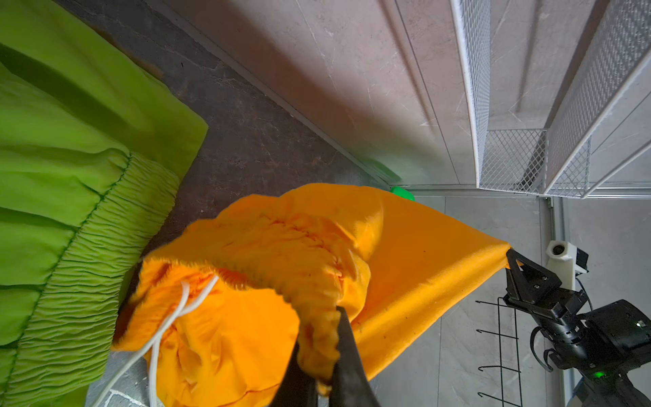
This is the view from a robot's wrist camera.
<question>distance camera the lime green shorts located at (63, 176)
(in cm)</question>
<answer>15 centimetres.</answer>
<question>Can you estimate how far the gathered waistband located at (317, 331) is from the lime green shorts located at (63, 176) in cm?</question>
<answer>20 centimetres.</answer>
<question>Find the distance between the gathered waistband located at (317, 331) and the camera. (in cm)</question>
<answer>7 centimetres.</answer>
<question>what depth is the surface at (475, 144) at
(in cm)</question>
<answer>24 centimetres.</answer>
